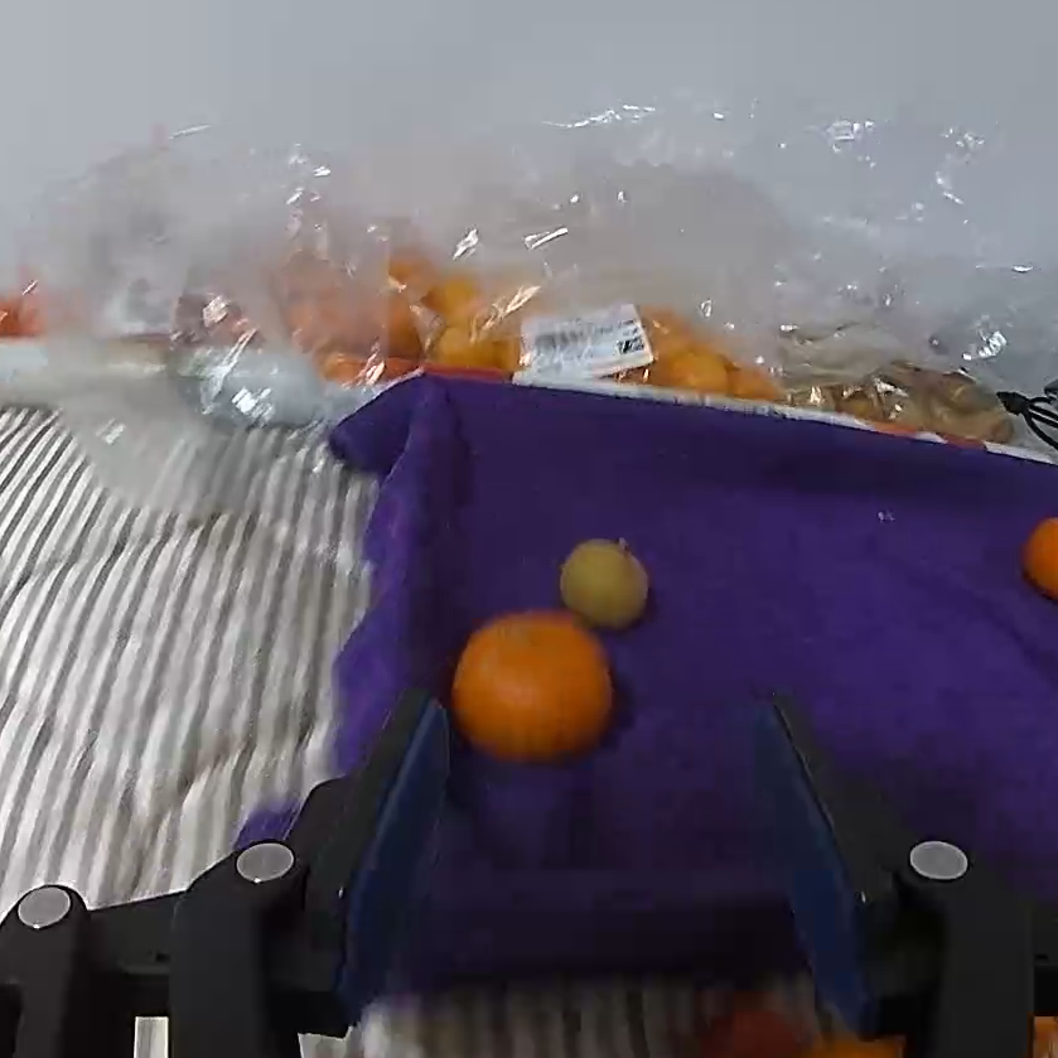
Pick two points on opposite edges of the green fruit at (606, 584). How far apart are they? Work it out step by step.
Physical span ≈ 2.7 cm
Opposite edges: (560, 574), (647, 594)
Span in pixels = √((647 − 560)² + (594 − 574)²) = 89 px
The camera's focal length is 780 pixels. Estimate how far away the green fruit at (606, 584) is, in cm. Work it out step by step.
Distance from the camera = focal length × physical span ÷ span in pixels = 780 × 2.7 ÷ 89 = 23.7 cm
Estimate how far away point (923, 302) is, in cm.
38.6
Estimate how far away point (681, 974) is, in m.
0.15
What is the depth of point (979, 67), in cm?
39.6
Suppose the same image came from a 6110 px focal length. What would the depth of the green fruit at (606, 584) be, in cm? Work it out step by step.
Distance from the camera = focal length × physical span ÷ span in pixels = 6110 × 2.7 ÷ 89 = 185.4 cm
